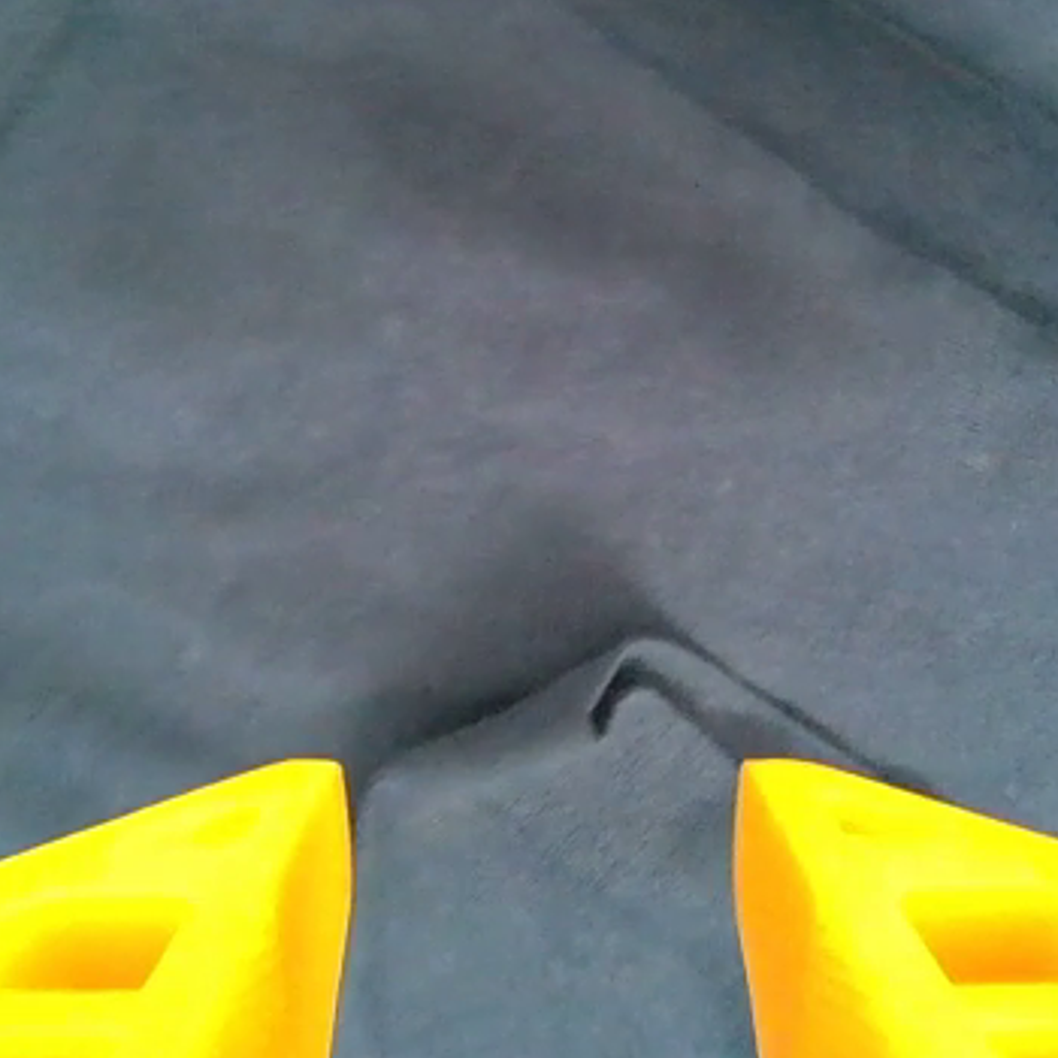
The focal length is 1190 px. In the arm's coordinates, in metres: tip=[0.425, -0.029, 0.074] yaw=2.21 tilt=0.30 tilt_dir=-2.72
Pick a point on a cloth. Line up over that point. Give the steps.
Cloth: pixel (621, 222)
Where the gripper would land: (510, 601)
Error right in the picture ≈ 0.013 m
Error up in the picture ≈ 0.045 m
Picture right, in the arm's axes = (cos(yaw), sin(yaw)) = (cos(2.21), sin(2.21)) = (-0.597, 0.803)
Picture up, in the arm's axes = (-sin(yaw), cos(yaw)) = (-0.803, -0.597)
Move = error right × picture right + error up × picture up = 0.013 × (-0.597, 0.803) + 0.045 × (-0.803, -0.597) = (-0.044, -0.016) m
Goal = tip + move = (0.425, -0.029) + (-0.044, -0.016) = (0.381, -0.045) m
Distance to move = √((-0.044)² + (-0.016)²) = 0.047 m
Lined up to begin with (within 0.02 m)? 0.047 ≥ 0.02, so no
